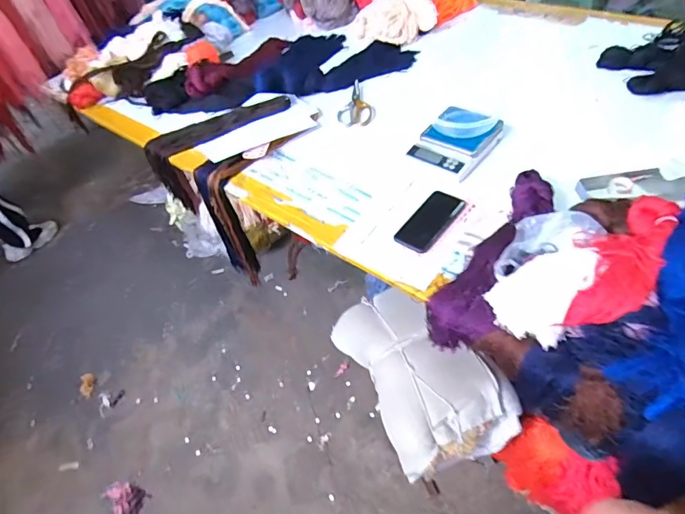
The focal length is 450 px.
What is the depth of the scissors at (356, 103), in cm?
129.6
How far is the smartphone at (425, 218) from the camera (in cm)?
94.7
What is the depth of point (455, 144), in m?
1.05
